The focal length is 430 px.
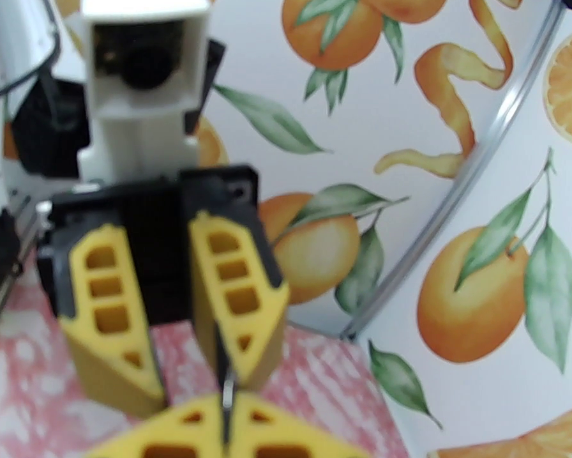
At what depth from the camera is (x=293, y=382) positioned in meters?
0.693

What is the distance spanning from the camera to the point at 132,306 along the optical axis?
0.118 meters

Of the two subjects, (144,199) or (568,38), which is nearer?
(144,199)

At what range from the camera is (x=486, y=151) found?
83.1 centimetres

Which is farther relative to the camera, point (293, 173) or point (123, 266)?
point (293, 173)

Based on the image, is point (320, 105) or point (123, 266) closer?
point (123, 266)

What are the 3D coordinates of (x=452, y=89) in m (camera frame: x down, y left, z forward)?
(-0.270, -0.341, 0.767)

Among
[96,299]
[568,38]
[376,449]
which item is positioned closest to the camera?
[96,299]

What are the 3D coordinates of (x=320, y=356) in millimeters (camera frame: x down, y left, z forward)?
(248, -71, 809)

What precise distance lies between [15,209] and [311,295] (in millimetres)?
632

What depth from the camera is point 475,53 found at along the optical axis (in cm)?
73.9

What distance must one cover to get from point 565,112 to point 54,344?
3.153 ft

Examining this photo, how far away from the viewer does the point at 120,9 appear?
101 mm

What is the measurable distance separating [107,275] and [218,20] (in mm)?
606

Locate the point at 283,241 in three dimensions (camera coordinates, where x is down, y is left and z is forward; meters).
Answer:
(0.024, 0.004, 0.850)

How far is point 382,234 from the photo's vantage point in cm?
89.8

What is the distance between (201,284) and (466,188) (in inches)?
33.36

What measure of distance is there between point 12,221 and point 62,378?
19.6 cm

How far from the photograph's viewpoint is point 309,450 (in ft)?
0.220

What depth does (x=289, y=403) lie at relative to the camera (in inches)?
25.33

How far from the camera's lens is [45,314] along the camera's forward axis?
0.496 m

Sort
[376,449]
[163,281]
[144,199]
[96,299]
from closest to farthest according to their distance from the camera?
[96,299], [144,199], [163,281], [376,449]

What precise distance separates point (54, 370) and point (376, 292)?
72.1cm
